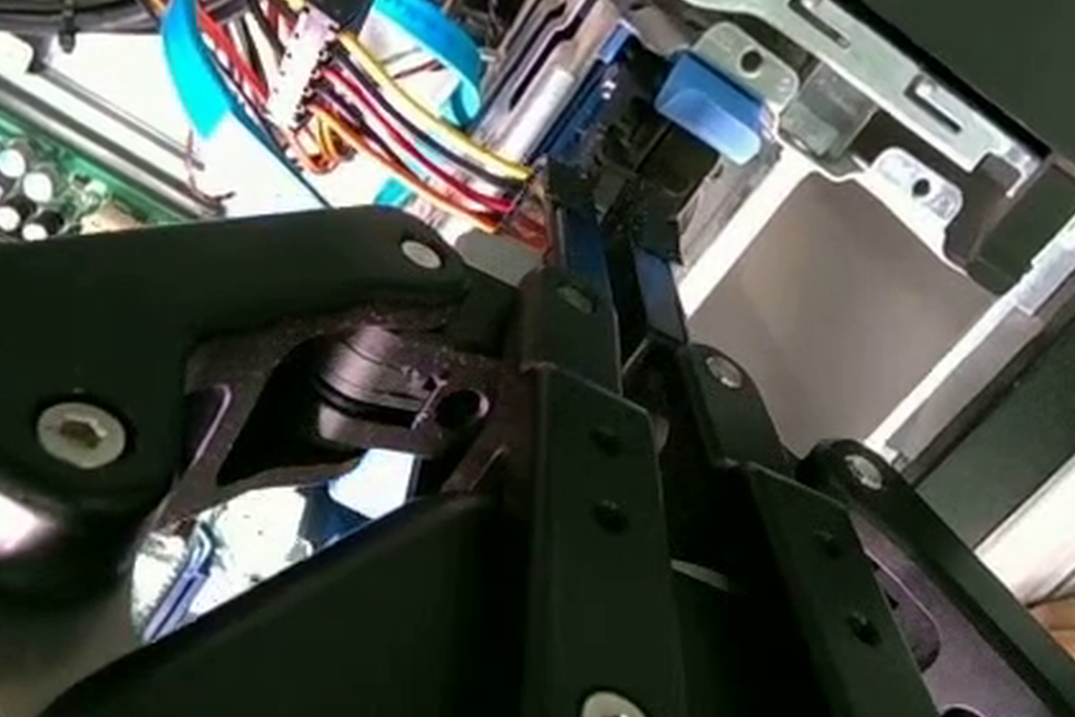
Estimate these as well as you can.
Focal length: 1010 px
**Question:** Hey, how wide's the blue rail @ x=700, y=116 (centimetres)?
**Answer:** 1.1

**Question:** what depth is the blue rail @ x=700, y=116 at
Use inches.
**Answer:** 6.1

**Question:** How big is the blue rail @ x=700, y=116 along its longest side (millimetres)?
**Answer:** 18

